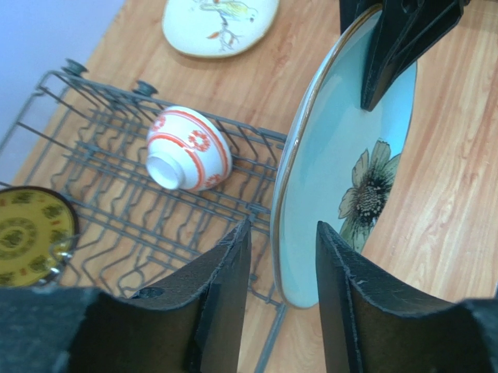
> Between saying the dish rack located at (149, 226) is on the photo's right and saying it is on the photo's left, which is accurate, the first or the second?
the second
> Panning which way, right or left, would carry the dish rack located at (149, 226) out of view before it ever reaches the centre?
right
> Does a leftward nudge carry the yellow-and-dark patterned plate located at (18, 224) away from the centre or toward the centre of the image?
away from the centre
